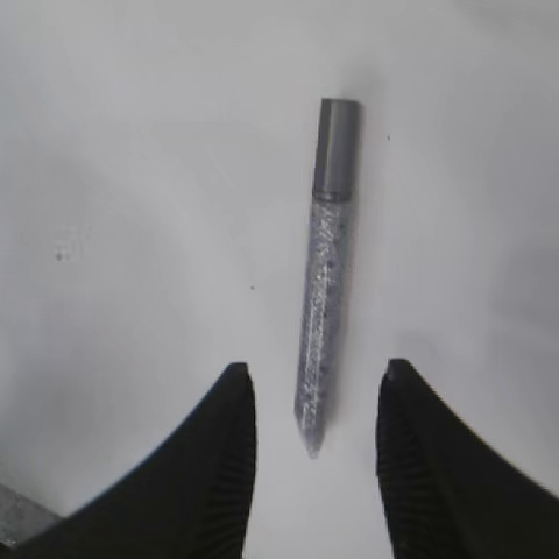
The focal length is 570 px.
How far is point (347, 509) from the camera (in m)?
0.233
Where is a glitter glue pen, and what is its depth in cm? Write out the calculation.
Location: (325, 280)
Endpoints: (310, 455), (343, 99)
Apparent size = sqrt((343 - 310)**2 + (455 - 99)**2) = 358 px
Physical size ~ 13.7 cm
Distance = focal length * physical size / apparent size = 570 * 13.7 / 358 = 21.8 cm
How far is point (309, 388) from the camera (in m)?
0.211
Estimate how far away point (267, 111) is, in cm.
20.5
